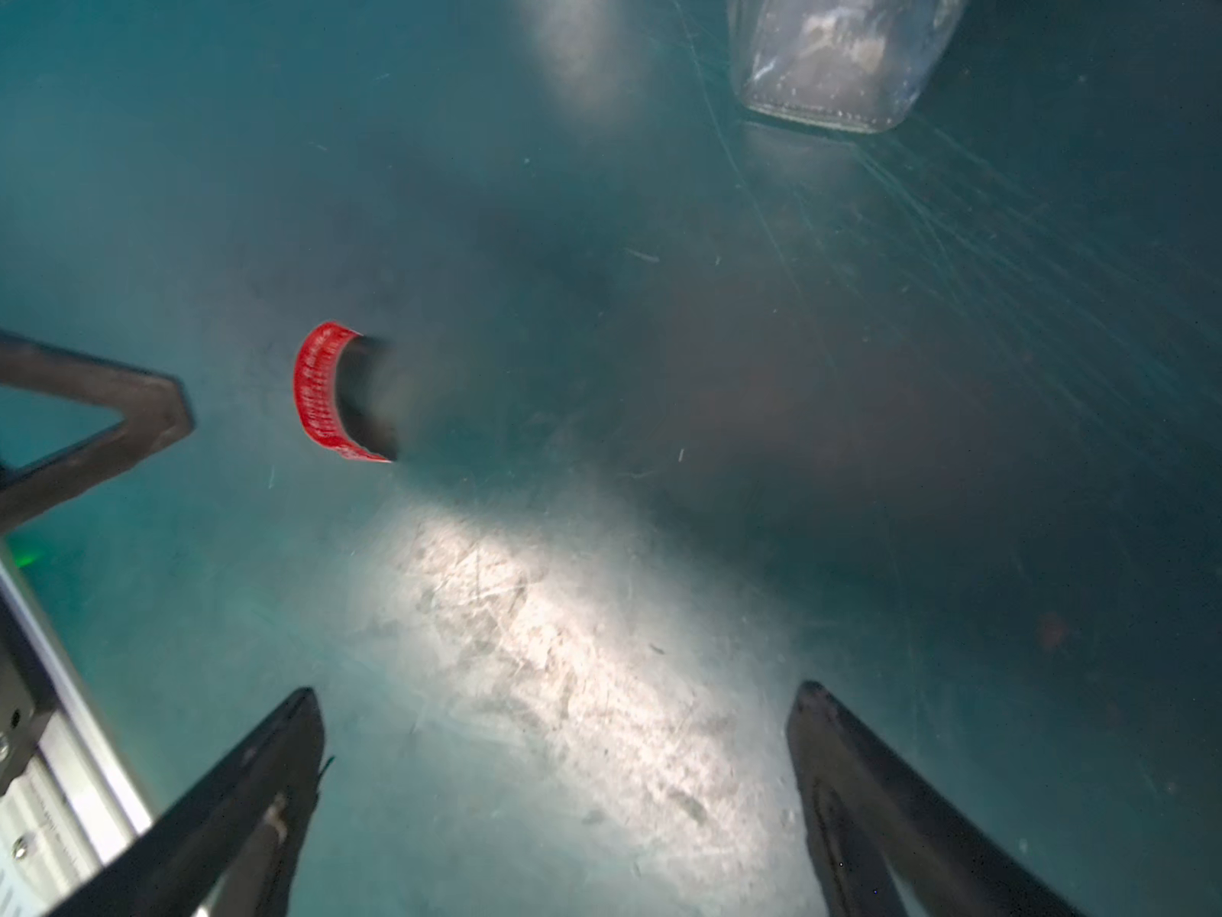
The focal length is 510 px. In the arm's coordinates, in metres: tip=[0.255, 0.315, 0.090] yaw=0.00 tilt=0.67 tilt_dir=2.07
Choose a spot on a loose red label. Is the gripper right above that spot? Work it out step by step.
Loose red label: pixel (329, 392)
Going straight down, the gripper lands at: (634, 620)
Error right in the image ≈ -0.126 m
Error up in the image ≈ 0.077 m
Image right, in the arm's axes = (cos(yaw), sin(yaw)) = (cos(0.00), sin(0.00)) = (1.000, 0.000)
Image up, in the arm's axes = (-sin(yaw), cos(yaw)) = (0.000, 1.000)
Move = error right · image right + error up · image up = -0.126 · (1.000, 0.000) + 0.077 · (0.000, 1.000) = (-0.126, 0.077) m
Goal = tip + move = (0.255, 0.315) + (-0.126, 0.077) = (0.129, 0.392) m
Distance to move = √((-0.126)² + 0.077²) = 0.148 m
Lined up (within 0.02 m)? 0.148 ≥ 0.02, so no
